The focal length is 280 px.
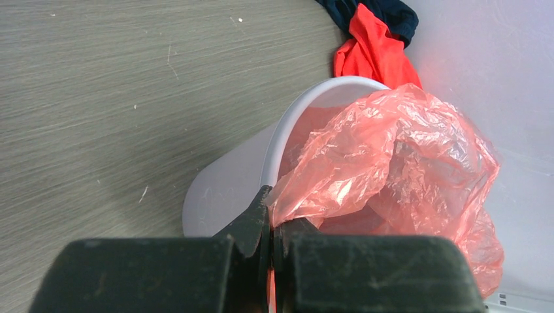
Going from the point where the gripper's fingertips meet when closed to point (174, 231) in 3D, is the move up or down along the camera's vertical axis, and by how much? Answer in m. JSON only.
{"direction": "down", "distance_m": 0.085}

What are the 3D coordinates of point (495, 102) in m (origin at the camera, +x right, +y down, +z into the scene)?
(0.503, -0.130, 0.642)

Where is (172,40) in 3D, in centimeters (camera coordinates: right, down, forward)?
(-16.5, -18.6, 44.3)

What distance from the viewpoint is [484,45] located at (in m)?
0.620

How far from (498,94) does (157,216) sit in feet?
2.451

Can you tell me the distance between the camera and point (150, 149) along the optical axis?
1.301 ft

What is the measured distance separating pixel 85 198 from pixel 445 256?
0.404m

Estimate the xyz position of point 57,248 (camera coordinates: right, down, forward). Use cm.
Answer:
(-25.2, 10.4, 32.0)

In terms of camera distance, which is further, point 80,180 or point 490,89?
point 490,89

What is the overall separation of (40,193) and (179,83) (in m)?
0.231

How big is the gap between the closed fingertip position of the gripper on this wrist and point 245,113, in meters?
0.366

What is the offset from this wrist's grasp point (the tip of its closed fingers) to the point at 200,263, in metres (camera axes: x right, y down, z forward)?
(-0.006, -0.006, -0.117)

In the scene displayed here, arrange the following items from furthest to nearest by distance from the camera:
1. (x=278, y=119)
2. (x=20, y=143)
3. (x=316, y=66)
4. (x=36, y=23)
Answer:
(x=316, y=66) > (x=278, y=119) > (x=36, y=23) > (x=20, y=143)

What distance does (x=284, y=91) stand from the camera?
0.556m

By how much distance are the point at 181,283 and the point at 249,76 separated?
51.3cm

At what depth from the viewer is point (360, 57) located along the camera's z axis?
0.647 metres

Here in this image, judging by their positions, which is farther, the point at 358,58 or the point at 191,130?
the point at 358,58

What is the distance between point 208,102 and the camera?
1.508 ft

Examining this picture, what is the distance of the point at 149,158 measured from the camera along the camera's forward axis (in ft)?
1.290

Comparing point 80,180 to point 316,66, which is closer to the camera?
point 80,180

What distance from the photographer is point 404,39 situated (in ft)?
2.210

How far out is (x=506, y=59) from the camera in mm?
601

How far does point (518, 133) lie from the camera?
2.076 feet

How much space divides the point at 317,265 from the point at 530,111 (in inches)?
31.37

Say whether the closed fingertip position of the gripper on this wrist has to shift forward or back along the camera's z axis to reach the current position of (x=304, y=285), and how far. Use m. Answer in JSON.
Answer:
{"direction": "back", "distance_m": 0.116}

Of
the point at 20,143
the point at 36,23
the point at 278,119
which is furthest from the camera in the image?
the point at 278,119

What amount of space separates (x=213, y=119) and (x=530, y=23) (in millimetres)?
647
